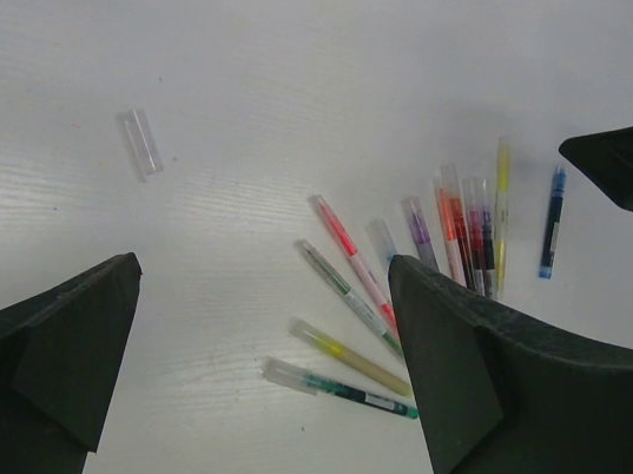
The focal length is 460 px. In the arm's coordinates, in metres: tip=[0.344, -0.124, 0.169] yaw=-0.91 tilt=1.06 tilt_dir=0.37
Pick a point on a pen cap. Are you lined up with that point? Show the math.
Pen cap: at (279, 372)
Going straight down, the gripper lands at: (160, 261)
Offset right in the image ≈ 0.085 m
Offset up in the image ≈ -0.078 m
Image right, in the arm's axes = (cos(yaw), sin(yaw)) = (cos(-0.91), sin(-0.91)) = (0.614, -0.790)
Image up, in the arm's axes = (-sin(yaw), cos(yaw)) = (0.790, 0.614)
Move = offset right × image right + offset up × image up = 0.085 × (0.614, -0.790) + (-0.078) × (0.790, 0.614) = (-0.009, -0.115) m
Goal = tip + move = (0.344, -0.124) + (-0.009, -0.115) = (0.335, -0.239) m
Distance to move = √((-0.009)² + (-0.115)²) = 0.115 m
Lined up (within 0.02 m)? 0.115 ≥ 0.02, so no
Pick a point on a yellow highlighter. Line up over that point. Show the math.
Yellow highlighter: at (303, 330)
Going straight down, the gripper lands at: (160, 261)
Offset right in the image ≈ 0.103 m
Offset up in the image ≈ -0.051 m
Image right, in the arm's axes = (cos(yaw), sin(yaw)) = (cos(-0.91), sin(-0.91)) = (0.614, -0.790)
Image up, in the arm's axes = (-sin(yaw), cos(yaw)) = (0.790, 0.614)
Move = offset right × image right + offset up × image up = 0.103 × (0.614, -0.790) + (-0.051) × (0.790, 0.614) = (0.023, -0.113) m
Goal = tip + move = (0.344, -0.124) + (0.023, -0.113) = (0.367, -0.237) m
Distance to move = √(0.023² + (-0.113)²) = 0.115 m
Lined up before the move (within 0.02 m)? 0.115 ≥ 0.02, so no
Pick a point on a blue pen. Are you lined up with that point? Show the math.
Blue pen: at (559, 177)
Going straight down, the gripper lands at: (160, 261)
Offset right in the image ≈ 0.403 m
Offset up in the image ≈ 0.082 m
Image right, in the arm's axes = (cos(yaw), sin(yaw)) = (cos(-0.91), sin(-0.91)) = (0.614, -0.790)
Image up, in the arm's axes = (-sin(yaw), cos(yaw)) = (0.790, 0.614)
Move = offset right × image right + offset up × image up = 0.403 × (0.614, -0.790) + 0.082 × (0.790, 0.614) = (0.312, -0.268) m
Goal = tip + move = (0.344, -0.124) + (0.312, -0.268) = (0.656, -0.392) m
Distance to move = √(0.312² + (-0.268)²) = 0.411 m
Lined up (within 0.02 m)? 0.411 ≥ 0.02, so no
